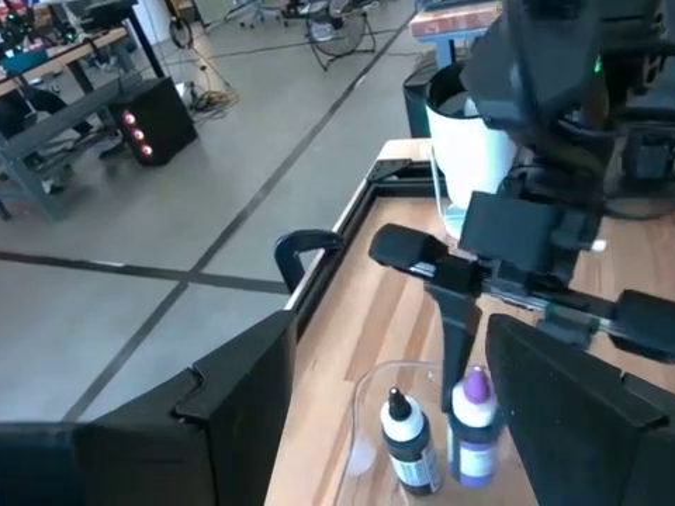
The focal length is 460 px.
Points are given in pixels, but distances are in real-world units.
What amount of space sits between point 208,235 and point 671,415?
260.0 cm

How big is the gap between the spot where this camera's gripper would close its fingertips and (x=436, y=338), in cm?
38.8

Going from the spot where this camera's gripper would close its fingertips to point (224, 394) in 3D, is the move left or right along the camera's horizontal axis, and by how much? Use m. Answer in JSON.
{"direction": "left", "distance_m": 0.031}

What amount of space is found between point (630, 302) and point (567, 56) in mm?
130

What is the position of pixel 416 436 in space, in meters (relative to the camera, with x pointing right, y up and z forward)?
(0.055, -0.126, 0.308)

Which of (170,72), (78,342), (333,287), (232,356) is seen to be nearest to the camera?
(232,356)

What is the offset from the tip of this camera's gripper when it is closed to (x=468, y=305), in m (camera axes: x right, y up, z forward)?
(0.066, -0.012, 0.169)

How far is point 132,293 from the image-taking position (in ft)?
7.513

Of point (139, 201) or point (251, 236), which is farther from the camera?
point (139, 201)

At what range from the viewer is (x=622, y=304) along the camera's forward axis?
234 millimetres

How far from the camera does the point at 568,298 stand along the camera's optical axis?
256mm

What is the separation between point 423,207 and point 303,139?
2729mm

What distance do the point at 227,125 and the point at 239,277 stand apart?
2133 millimetres

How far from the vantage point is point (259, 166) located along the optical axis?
3.085 m

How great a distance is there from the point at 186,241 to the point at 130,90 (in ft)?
5.527

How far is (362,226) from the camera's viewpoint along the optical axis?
673mm

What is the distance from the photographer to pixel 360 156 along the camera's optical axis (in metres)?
2.819

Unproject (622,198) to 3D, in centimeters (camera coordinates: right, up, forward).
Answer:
(35.7, 6.8, 55.2)

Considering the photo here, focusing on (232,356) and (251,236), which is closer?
(232,356)

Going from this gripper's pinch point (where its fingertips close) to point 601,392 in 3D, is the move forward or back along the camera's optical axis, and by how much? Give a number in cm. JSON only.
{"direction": "back", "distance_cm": 4.3}

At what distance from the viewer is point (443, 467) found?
0.373 m

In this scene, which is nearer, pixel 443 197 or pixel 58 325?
pixel 443 197

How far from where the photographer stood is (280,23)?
5762 mm

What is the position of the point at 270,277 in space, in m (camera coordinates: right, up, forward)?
(-0.303, -0.113, 2.103)

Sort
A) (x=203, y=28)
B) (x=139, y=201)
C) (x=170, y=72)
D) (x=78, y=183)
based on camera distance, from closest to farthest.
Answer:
(x=139, y=201), (x=78, y=183), (x=170, y=72), (x=203, y=28)

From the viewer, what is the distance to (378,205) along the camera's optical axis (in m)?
0.705

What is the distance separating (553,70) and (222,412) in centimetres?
22.6
